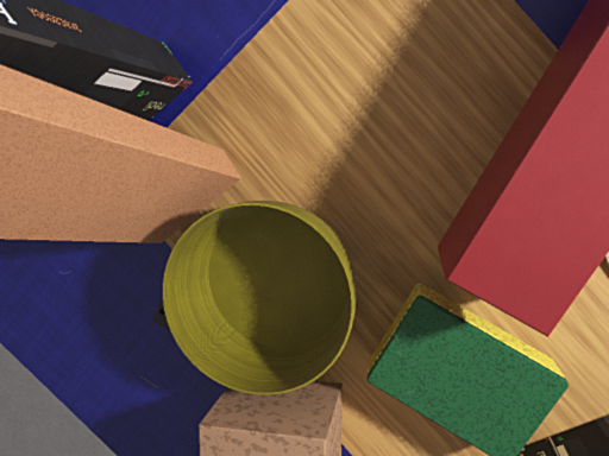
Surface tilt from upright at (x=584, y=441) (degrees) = 0
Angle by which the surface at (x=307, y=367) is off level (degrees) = 85
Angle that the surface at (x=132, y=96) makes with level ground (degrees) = 90
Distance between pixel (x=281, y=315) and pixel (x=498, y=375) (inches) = 5.2
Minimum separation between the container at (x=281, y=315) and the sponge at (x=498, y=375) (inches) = 0.9
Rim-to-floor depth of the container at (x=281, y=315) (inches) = 2.0
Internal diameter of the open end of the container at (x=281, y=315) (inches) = 4.1
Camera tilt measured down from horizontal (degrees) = 75
